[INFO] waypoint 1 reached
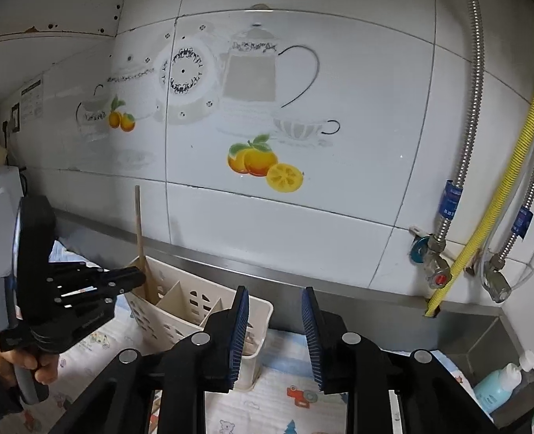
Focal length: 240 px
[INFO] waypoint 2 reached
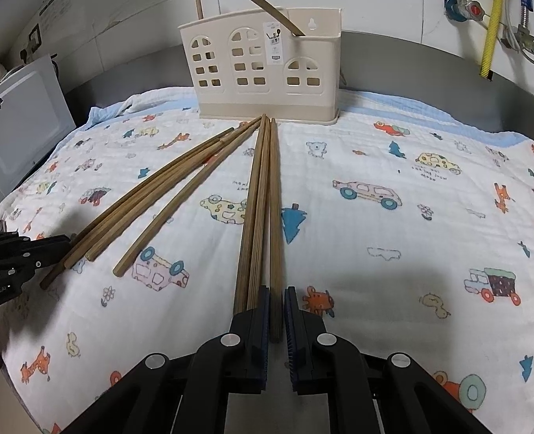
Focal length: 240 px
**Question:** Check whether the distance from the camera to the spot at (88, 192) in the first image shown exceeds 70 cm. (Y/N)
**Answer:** N

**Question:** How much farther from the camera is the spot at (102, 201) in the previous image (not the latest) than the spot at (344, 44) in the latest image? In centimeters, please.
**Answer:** 10.9 cm

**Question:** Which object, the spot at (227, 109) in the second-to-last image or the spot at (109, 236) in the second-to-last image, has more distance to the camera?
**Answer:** The spot at (109, 236) in the second-to-last image

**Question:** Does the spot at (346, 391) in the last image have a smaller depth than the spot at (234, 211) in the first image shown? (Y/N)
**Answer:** Y

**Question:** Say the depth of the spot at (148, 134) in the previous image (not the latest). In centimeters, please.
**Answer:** 31.5 cm

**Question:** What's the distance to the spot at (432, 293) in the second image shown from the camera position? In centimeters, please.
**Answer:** 11.4 cm

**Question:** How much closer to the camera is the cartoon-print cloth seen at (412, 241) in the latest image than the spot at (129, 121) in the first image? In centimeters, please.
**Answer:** 17.1 cm

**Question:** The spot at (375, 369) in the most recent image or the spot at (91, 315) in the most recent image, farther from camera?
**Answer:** The spot at (91, 315) in the most recent image

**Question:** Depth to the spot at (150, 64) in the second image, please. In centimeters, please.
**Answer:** 36.6 cm

